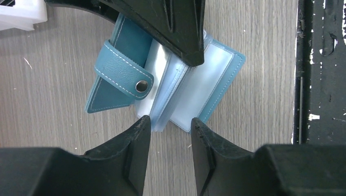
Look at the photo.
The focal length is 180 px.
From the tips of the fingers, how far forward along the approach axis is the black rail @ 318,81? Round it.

~4 centimeters.

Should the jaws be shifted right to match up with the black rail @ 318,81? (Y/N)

Y.

